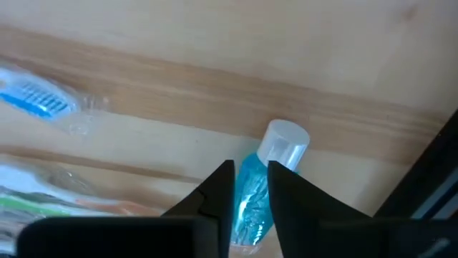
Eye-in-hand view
teleop check: sideways distance from claw to the blue brush located at [29, 92]? Round it. Don't use digits.
=> left by four inches
How far would my fingertips travel in a straight line to get to the small blue bottle located at [285, 142]? Round it. Don't use digits.
=> one inch
